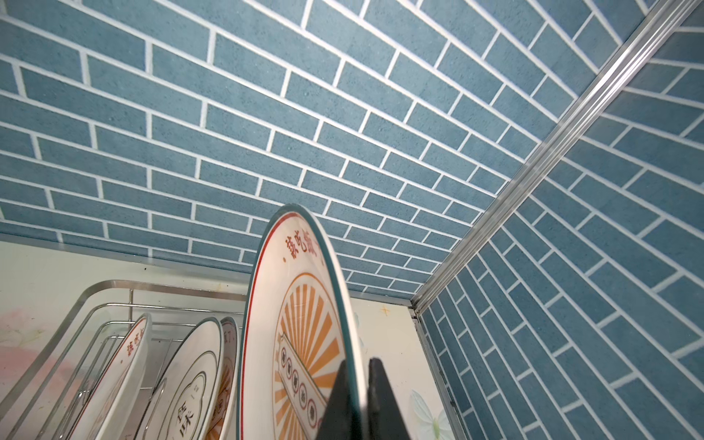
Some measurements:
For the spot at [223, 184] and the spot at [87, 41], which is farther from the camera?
spot at [223, 184]
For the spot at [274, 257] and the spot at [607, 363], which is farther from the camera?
spot at [607, 363]
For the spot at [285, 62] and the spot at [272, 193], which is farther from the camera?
spot at [272, 193]
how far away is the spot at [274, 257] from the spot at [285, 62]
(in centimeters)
28.1
